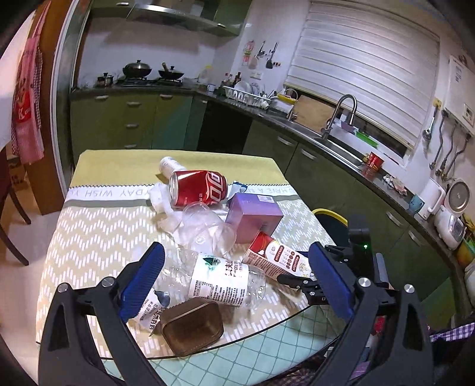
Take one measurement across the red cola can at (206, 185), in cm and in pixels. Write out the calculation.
Actual span ≈ 11.3 cm
Edges: (170, 191), (227, 183)
Span in the image = √((227 - 170)² + (191 - 183)²) = 58 px
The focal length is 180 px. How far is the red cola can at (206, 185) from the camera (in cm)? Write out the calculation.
Depth = focal length × actual span / span in the image = 180 × 11.3 / 58 = 35.1 cm
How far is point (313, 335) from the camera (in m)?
0.200
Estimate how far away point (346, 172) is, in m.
0.840
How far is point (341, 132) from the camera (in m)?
1.270
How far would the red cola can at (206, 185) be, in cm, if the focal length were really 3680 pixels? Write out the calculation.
Depth = focal length × actual span / span in the image = 3680 × 11.3 / 58 = 717.0 cm
